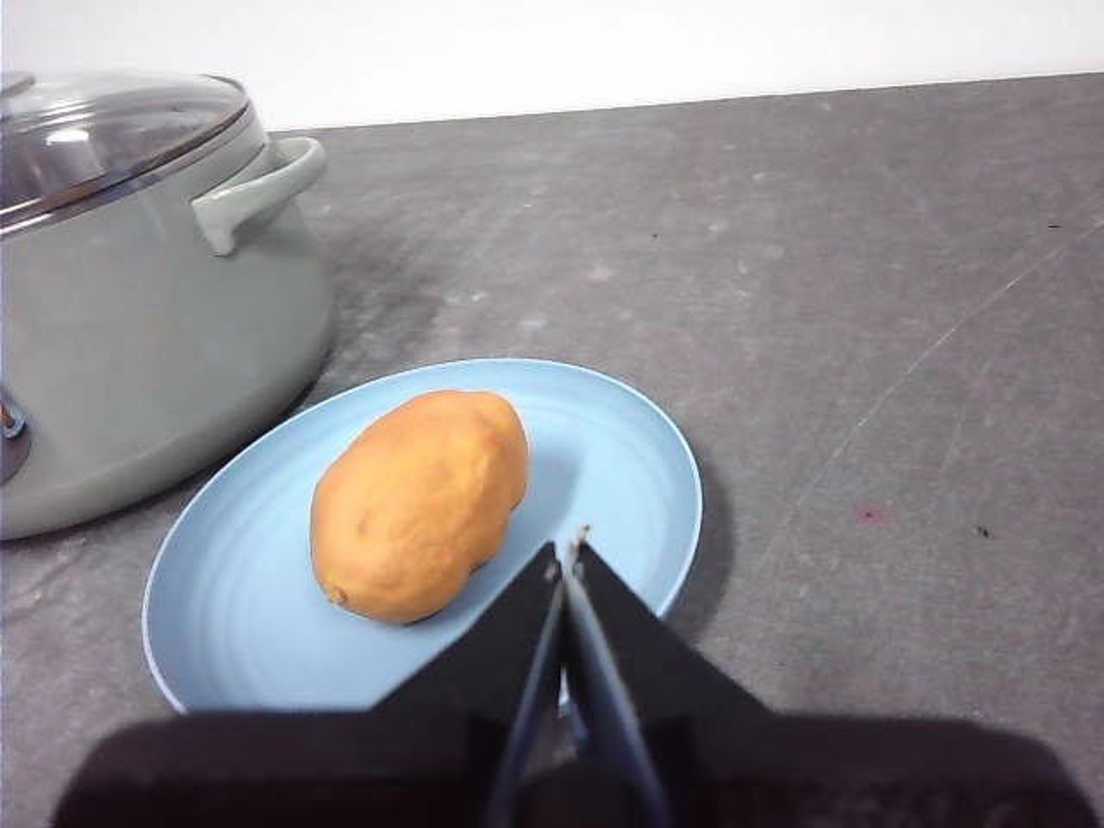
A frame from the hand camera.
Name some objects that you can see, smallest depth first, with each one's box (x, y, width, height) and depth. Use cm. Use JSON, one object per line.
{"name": "light blue plate", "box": [143, 359, 559, 352], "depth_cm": 28.1}
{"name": "gray cooking pot", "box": [0, 72, 331, 466], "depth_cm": 30.9}

